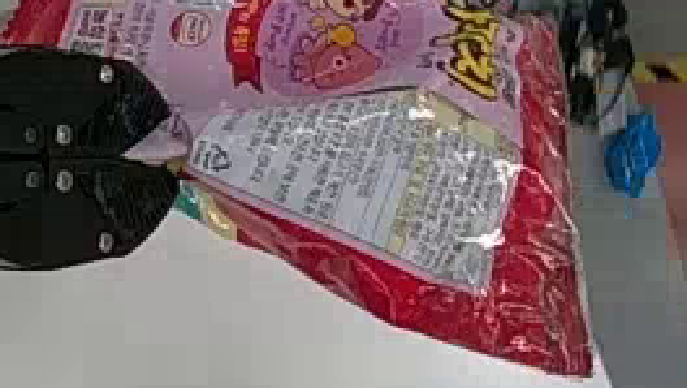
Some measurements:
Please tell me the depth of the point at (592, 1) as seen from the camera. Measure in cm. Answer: Roughly 200.4 centimetres.
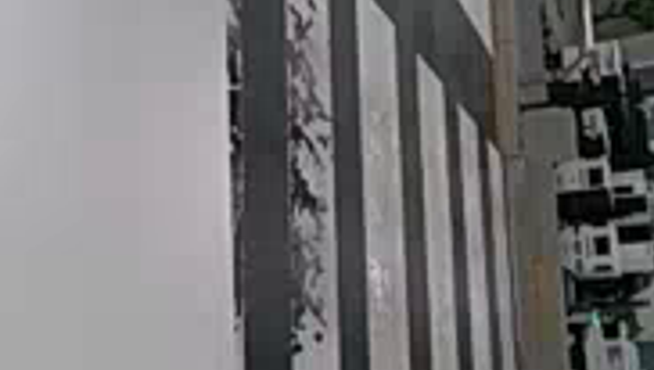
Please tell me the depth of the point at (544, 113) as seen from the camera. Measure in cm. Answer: Roughly 676.4 centimetres.
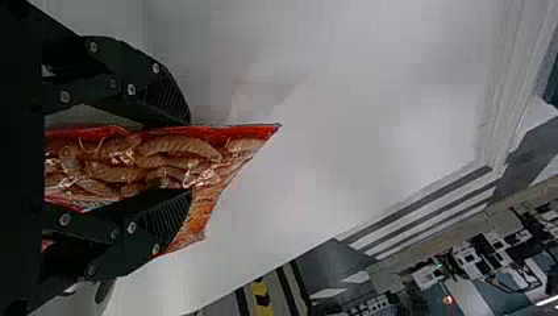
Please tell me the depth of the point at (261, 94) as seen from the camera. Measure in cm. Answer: Roughly 23.9 centimetres.
